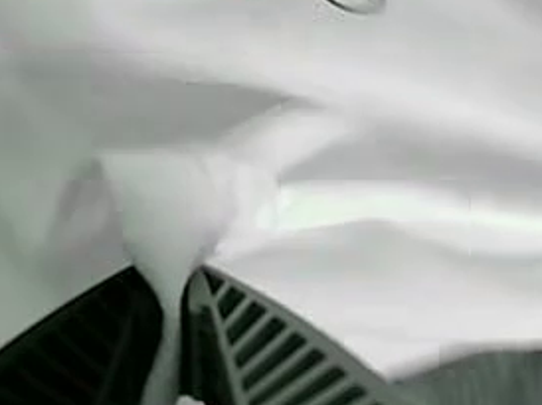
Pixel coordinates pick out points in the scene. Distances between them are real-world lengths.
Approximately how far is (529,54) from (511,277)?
40mm

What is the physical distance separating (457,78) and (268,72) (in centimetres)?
3.4

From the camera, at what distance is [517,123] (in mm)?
164

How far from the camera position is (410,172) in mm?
162

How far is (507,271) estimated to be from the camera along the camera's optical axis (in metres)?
0.166

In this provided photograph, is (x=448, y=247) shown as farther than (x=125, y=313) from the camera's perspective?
Yes

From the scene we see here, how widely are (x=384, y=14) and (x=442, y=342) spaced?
0.196 feet

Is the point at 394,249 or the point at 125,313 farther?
the point at 394,249

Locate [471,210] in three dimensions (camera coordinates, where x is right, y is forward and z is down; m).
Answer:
(0.036, 0.164, 0.001)

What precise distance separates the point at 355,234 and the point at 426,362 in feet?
0.094

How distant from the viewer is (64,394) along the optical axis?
0.332ft

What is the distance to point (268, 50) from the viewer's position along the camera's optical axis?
158 millimetres

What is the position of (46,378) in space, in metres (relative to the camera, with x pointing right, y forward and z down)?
(-0.026, 0.103, 0.020)

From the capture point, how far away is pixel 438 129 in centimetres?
16.2

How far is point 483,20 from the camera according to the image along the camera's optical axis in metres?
0.163

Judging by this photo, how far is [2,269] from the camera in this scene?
0.518ft
